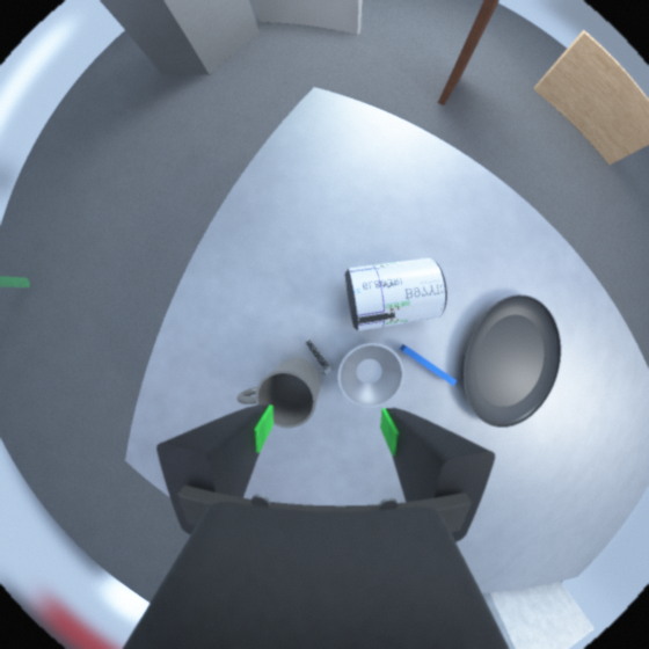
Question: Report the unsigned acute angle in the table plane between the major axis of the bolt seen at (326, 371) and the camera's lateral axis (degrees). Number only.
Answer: 54

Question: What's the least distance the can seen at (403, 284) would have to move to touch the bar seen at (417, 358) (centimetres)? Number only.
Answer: 3.2

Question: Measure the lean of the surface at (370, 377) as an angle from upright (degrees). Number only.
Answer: 88

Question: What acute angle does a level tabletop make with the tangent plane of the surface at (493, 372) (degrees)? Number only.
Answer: 0

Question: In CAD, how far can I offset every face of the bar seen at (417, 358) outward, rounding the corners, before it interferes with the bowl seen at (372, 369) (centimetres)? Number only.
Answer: 1.2

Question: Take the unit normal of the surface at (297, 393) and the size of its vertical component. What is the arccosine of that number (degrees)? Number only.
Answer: 0

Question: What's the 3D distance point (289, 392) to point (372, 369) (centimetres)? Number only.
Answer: 11.9

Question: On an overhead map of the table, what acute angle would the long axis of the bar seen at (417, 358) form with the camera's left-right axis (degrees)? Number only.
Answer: 33

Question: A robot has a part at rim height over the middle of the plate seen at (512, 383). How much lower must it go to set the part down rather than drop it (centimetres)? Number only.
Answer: 1.8

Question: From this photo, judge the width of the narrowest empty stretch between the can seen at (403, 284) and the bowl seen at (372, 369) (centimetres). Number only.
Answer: 1.8

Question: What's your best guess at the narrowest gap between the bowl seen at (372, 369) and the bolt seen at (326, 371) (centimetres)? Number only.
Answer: 1.5

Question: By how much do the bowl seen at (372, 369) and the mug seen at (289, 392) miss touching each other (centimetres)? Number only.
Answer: 2.5

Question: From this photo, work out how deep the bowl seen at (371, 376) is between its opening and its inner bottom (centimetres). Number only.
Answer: 2.6

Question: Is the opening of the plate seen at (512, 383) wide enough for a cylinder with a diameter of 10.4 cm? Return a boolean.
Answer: True

